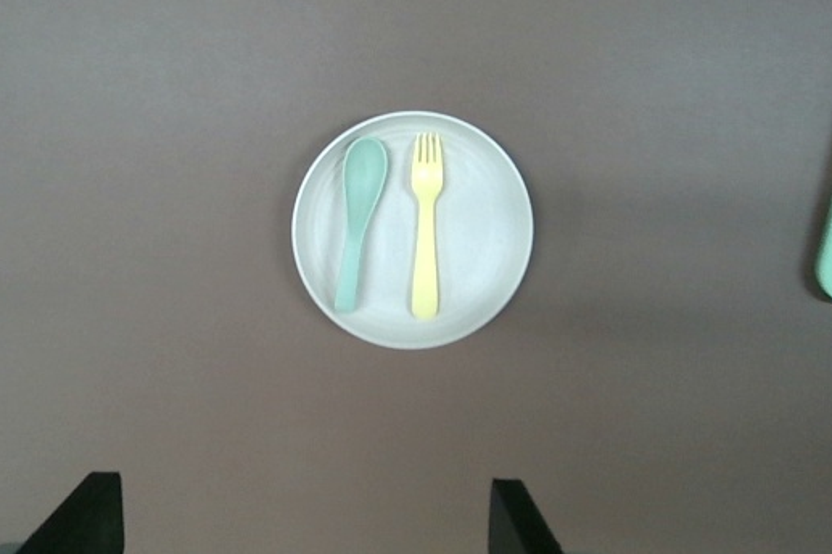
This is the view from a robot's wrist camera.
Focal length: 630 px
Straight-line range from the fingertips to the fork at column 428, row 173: 39.1cm.
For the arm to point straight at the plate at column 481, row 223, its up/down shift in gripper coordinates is 7.6cm up.
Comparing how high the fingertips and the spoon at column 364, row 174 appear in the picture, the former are lower.
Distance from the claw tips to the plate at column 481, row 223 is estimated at 40.6cm.
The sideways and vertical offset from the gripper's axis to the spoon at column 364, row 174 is 2.5cm right and 11.6cm up.
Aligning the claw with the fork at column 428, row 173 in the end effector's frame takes 7.8cm right and 11.7cm up.
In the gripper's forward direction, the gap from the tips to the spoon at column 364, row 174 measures 36.8cm.
